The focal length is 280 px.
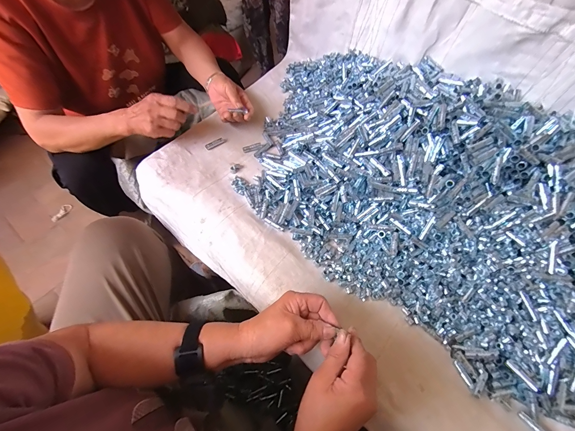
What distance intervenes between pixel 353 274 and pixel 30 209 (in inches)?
44.40

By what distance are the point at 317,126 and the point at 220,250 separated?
0.331m

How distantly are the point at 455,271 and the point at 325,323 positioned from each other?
23.4 cm

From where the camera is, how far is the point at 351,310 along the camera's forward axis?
0.460 m

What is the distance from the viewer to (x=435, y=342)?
1.434ft

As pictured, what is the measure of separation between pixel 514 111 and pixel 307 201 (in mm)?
359

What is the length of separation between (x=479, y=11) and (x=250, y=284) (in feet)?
1.894

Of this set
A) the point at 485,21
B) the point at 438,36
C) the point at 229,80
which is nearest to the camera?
the point at 485,21

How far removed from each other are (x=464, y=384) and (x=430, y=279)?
0.149m

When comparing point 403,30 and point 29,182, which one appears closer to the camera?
point 403,30

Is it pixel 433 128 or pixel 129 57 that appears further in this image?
pixel 129 57

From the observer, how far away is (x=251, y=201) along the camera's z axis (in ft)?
1.787

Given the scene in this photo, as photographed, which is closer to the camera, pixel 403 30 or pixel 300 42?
pixel 403 30

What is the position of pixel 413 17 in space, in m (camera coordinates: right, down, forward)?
(0.229, -0.362, 0.515)

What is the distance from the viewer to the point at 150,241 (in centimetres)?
54.4

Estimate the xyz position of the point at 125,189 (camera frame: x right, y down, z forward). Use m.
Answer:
(-0.373, -0.059, 0.652)

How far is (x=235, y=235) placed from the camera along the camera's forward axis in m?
0.502

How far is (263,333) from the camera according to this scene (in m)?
0.347

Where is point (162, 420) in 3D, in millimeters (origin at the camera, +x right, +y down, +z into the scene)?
(-143, 234, 323)

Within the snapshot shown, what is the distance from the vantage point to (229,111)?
59.3 centimetres

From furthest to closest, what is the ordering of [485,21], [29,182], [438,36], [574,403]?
[29,182], [438,36], [485,21], [574,403]

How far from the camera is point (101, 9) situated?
57.8 centimetres

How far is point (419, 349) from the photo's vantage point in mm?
430
